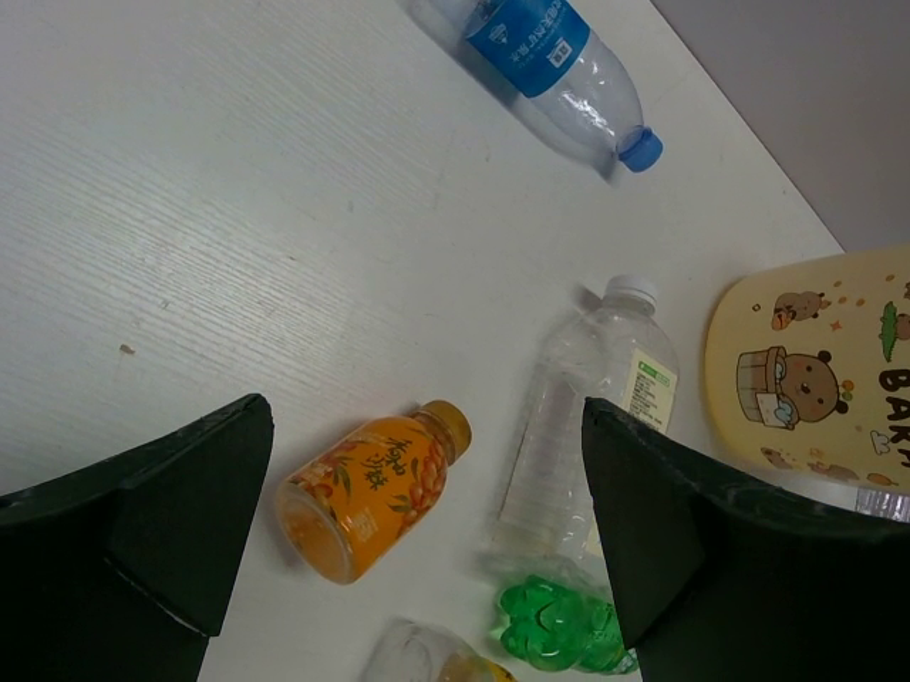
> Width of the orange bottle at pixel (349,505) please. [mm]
59
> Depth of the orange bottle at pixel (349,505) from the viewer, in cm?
27.1
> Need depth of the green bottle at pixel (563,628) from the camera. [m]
0.377
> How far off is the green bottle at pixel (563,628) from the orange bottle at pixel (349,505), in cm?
20.2
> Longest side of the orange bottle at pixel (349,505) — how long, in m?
0.123
